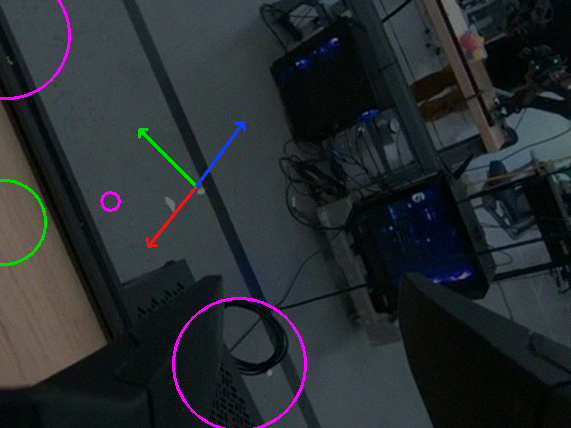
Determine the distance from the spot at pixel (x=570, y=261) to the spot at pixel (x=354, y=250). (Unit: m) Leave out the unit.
1.12
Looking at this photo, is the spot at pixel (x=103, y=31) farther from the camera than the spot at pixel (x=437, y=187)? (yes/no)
No.
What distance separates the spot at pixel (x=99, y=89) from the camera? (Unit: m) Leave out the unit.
1.46
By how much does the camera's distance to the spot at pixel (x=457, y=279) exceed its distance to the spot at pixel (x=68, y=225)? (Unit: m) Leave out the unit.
1.68
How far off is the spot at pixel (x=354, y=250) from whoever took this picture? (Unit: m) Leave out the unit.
2.18
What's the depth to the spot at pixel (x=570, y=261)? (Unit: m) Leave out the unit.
2.34
